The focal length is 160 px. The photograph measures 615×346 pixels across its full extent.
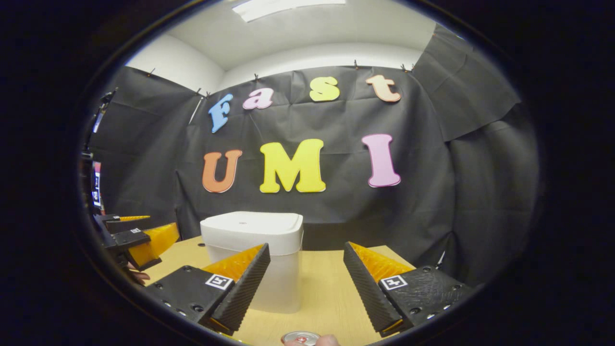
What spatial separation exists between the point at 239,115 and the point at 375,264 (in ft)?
3.794

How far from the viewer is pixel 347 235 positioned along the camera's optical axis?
71.6cm

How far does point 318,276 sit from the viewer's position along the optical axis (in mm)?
482

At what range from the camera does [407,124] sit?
0.656 metres

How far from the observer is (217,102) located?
1.015 m

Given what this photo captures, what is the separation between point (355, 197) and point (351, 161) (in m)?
0.204

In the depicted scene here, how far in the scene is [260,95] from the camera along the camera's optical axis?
92.7cm

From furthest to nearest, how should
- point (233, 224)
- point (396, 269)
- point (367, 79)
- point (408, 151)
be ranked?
point (367, 79) → point (408, 151) → point (233, 224) → point (396, 269)

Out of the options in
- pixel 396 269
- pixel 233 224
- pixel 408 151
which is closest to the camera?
pixel 396 269

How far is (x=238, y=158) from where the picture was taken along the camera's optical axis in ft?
2.829

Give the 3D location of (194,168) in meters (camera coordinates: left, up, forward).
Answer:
(0.847, 0.086, 0.895)

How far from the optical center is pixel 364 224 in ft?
2.306

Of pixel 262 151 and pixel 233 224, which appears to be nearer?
pixel 233 224

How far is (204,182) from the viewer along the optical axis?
0.871 m

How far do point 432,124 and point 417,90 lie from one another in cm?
28.8

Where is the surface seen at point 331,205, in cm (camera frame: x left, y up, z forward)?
(-10.6, -14.9, 73.8)

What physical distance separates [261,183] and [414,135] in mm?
902

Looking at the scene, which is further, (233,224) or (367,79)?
(367,79)

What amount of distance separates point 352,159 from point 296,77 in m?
0.824

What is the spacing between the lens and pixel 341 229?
720mm

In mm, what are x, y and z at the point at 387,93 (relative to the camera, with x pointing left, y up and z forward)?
(-466, 580, 701)

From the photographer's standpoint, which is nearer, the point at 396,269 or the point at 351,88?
the point at 396,269

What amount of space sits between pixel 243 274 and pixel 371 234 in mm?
757
